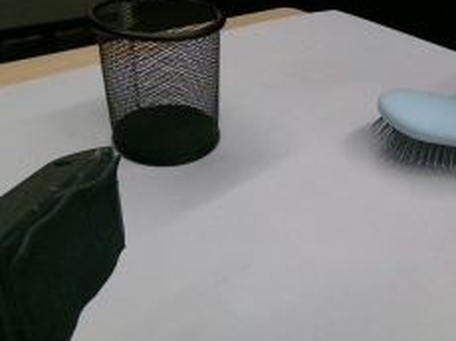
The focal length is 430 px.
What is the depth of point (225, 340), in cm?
20.9
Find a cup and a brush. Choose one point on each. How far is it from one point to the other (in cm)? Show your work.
Cup: pixel (159, 76), depth ≈ 27.4 cm
Brush: pixel (447, 121), depth ≈ 33.7 cm
Gap in the image plane ≈ 20.7 cm
Depth gap = 33.7 - 27.4 = 6.3 cm
Straight-line distance = sqrt(gap in the image plane^2 + depth gap^2) = sqrt(20.7^2 + 6.3^2) = 21.6 cm
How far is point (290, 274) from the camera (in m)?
0.247
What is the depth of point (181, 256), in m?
0.249
